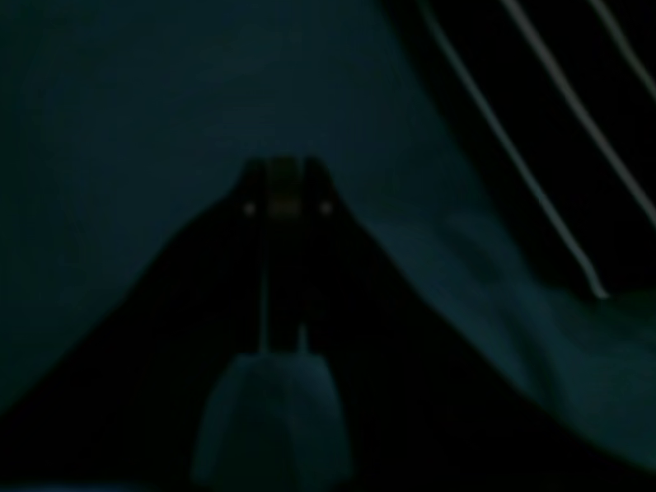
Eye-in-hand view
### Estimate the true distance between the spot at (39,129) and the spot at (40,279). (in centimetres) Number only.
5.9

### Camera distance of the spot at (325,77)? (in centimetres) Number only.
18.3

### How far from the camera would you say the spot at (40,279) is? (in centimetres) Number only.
16.4

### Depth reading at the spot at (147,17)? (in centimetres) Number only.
17.3

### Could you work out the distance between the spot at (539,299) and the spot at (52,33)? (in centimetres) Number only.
22.6

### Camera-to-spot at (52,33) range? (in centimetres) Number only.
16.7

